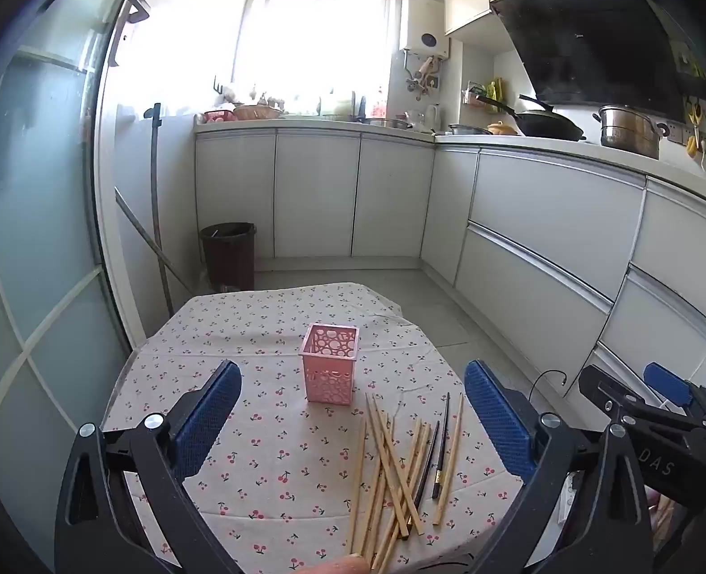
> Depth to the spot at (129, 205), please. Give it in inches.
22.1 in.
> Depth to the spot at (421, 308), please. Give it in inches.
47.9 in.
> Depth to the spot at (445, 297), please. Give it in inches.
52.5 in.
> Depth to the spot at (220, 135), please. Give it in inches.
41.1 in.
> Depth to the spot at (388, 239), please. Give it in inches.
58.4 in.
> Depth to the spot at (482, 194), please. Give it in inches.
38.7 in.
